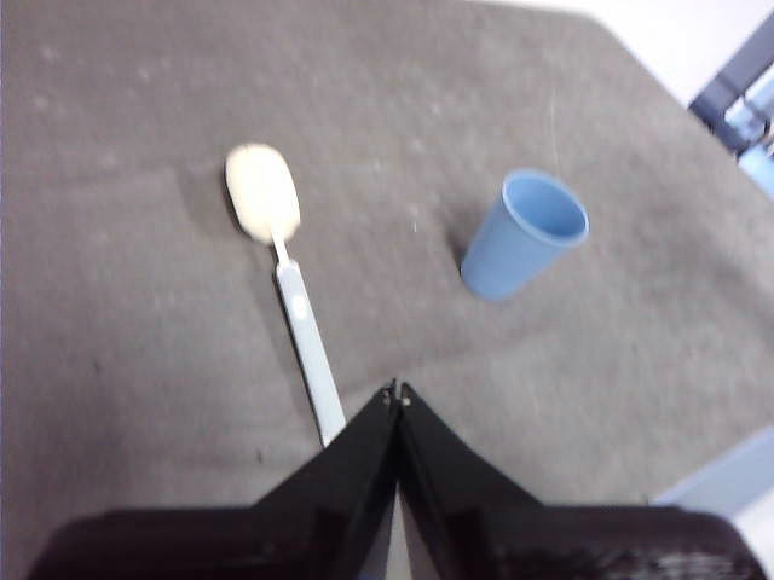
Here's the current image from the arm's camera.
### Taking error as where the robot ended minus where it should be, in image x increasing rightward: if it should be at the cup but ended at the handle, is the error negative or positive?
negative

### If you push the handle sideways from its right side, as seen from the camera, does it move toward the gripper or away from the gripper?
away from the gripper

